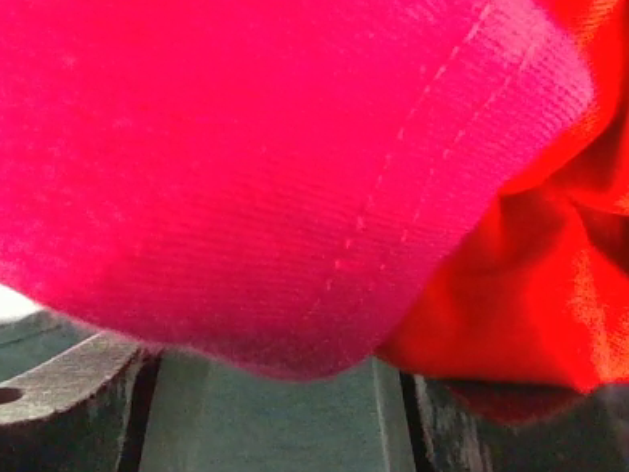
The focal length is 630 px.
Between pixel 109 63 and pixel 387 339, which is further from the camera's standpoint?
pixel 387 339

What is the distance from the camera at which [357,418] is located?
0.191 meters

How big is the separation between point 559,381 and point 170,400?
6.3 centimetres

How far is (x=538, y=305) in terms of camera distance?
7.8 cm

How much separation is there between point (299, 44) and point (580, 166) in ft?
0.166

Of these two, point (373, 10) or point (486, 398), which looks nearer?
point (373, 10)

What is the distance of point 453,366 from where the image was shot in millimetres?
83

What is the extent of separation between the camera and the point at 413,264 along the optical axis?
0.066 metres

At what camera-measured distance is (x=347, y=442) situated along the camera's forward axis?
197 millimetres

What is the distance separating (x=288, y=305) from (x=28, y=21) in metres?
0.034

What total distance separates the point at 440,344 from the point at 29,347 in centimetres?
14.7

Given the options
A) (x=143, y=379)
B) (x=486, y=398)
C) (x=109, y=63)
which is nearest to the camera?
(x=109, y=63)

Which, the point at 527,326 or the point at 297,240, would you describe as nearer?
the point at 297,240

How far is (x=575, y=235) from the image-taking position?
0.273 feet

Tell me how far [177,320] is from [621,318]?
0.065 m

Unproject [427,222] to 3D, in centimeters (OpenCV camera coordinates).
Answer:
(1.1, -0.1, 6.3)

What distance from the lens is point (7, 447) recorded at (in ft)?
0.174

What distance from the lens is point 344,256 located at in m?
0.061

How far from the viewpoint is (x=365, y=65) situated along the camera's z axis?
0.171ft

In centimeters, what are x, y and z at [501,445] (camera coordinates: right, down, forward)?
(1.4, 1.6, 5.0)

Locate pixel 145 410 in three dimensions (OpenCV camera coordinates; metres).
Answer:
(-0.025, 0.025, 0.094)

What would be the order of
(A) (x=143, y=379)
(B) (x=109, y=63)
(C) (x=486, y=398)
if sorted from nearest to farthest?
(B) (x=109, y=63)
(C) (x=486, y=398)
(A) (x=143, y=379)
